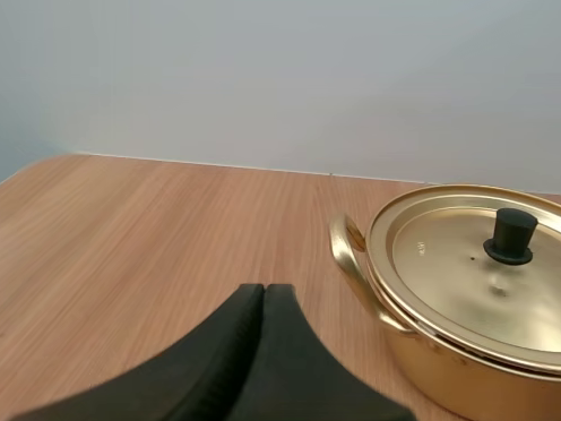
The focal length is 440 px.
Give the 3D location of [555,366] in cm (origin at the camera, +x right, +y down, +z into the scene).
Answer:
(12.2, 6.9, 18.8)

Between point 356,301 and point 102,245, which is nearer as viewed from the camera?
point 356,301

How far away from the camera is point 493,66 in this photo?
411 millimetres

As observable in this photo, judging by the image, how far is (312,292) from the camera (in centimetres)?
33.6

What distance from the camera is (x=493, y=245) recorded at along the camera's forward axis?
0.253 meters

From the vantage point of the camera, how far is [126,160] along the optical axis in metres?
0.524

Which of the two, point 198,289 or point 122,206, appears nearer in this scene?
point 198,289

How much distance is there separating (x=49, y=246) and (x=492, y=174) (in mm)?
443

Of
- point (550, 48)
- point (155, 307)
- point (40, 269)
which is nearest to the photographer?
point (155, 307)

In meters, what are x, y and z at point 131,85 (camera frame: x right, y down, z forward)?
(-0.161, -0.136, 0.484)

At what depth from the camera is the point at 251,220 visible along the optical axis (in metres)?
0.419

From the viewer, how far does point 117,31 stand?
1.487 ft

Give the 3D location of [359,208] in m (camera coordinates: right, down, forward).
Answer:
(0.079, -0.002, 0.438)

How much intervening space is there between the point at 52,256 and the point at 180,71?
0.727 feet

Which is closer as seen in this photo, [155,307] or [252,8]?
[155,307]

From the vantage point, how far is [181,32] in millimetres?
444

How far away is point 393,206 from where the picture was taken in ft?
0.997

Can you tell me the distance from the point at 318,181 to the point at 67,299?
267mm

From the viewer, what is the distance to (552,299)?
0.733 ft

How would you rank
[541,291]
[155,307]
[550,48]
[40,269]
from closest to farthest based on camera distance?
[541,291]
[155,307]
[40,269]
[550,48]

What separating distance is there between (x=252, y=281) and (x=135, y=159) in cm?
26.2

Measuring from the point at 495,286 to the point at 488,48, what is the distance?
276mm

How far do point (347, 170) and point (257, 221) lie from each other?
138mm
